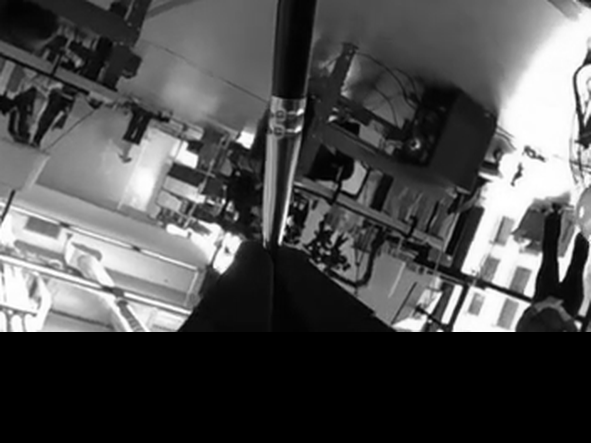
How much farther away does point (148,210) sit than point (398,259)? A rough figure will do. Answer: 1.5 m
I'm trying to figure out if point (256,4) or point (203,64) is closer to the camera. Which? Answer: point (256,4)
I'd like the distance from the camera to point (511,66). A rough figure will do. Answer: 2.7 m
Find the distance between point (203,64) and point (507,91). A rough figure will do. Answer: 2.4 m
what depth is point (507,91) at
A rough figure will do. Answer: 3.1 m
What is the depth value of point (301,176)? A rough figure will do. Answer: 3.2 m
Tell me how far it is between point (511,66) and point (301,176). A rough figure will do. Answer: 1.2 m
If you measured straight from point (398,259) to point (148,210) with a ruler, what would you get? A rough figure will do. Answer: 2.6 m
